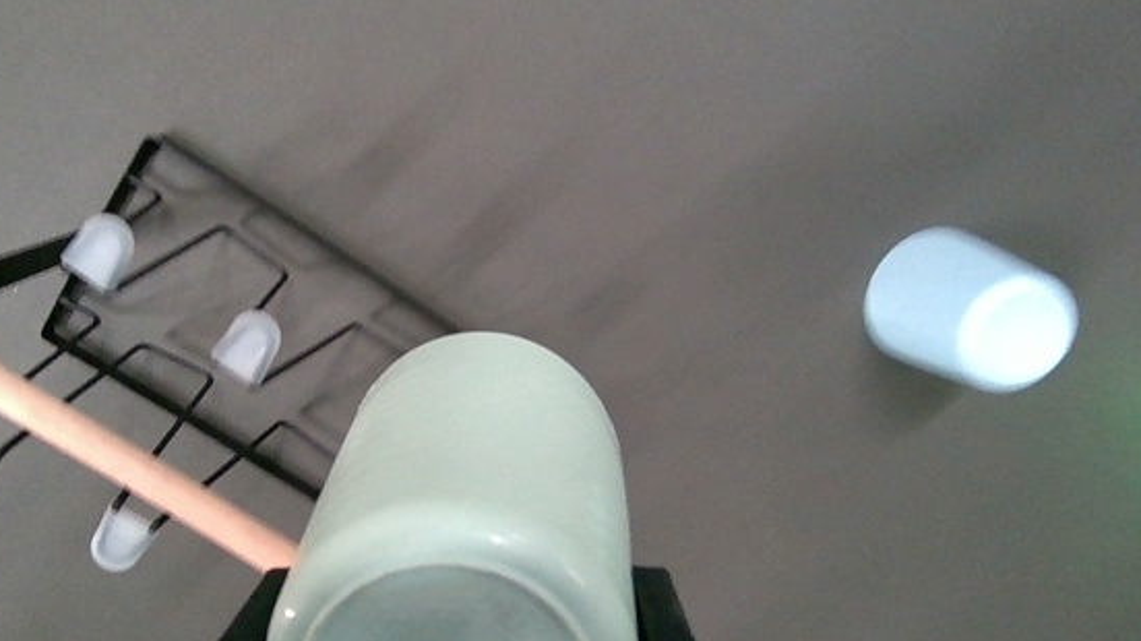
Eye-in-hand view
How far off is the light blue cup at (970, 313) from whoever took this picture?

Maybe 37.8cm.

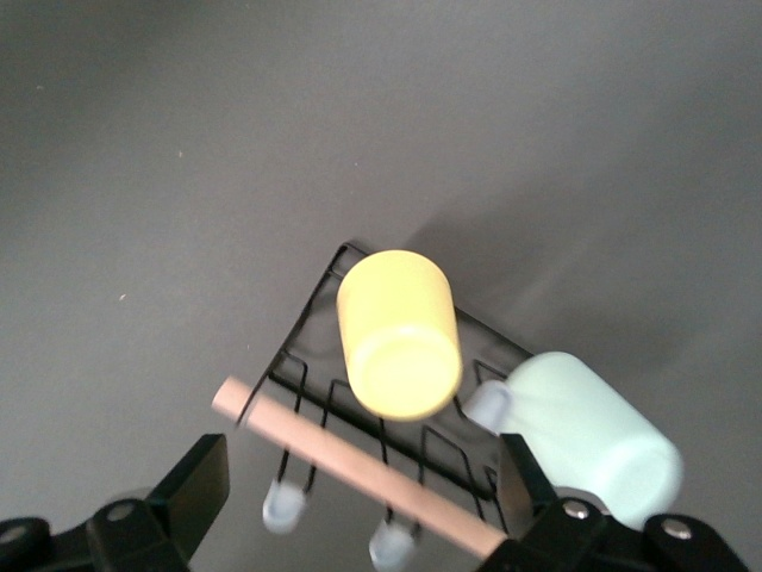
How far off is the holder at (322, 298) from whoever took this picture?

Maybe 37.6cm.

